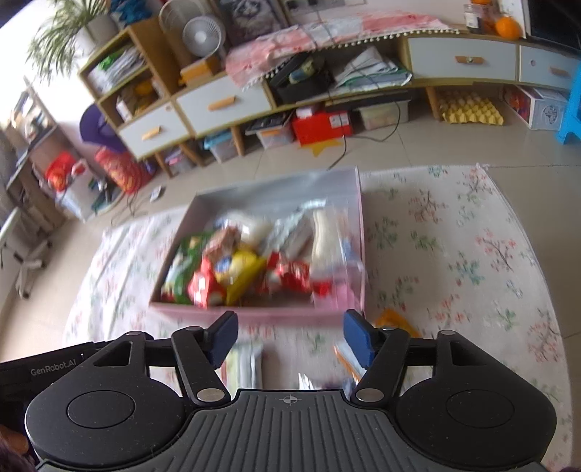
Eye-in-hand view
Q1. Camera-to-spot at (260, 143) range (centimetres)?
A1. ~116.8 centimeters

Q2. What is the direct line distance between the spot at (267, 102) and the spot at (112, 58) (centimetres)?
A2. ~71.2 centimeters

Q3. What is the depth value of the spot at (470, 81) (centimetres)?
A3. ~68.7 centimeters

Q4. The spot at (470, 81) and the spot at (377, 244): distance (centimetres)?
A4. ~91.6 centimeters

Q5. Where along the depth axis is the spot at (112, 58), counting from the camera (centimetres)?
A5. ~71.0 centimeters

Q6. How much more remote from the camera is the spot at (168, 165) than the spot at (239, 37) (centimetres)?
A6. ~36.1 centimeters

